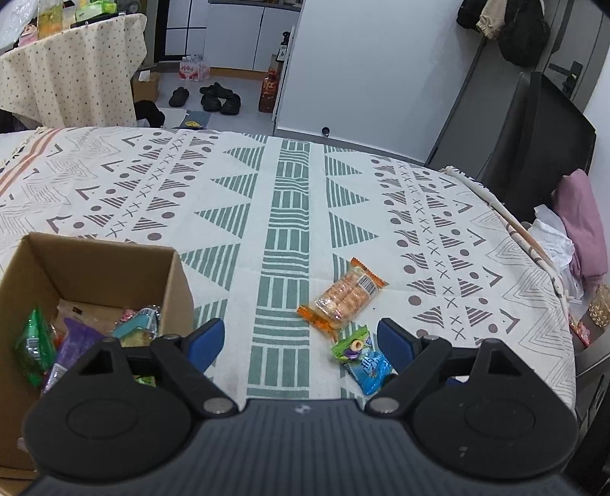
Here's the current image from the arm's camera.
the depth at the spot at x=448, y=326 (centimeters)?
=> 31.4 centimeters or so.
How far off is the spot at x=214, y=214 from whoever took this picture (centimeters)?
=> The camera is 36.4 centimeters from the spot at x=214, y=214.
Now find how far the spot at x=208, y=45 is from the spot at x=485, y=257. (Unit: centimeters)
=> I get 271.7 centimeters.
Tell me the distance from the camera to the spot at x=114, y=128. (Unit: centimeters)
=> Somewhere near 47.5 centimeters.
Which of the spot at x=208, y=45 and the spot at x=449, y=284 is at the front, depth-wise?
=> That would be the spot at x=449, y=284.
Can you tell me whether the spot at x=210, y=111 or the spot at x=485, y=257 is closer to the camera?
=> I'd say the spot at x=485, y=257.
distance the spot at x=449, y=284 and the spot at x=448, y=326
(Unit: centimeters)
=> Approximately 6.8 centimeters.
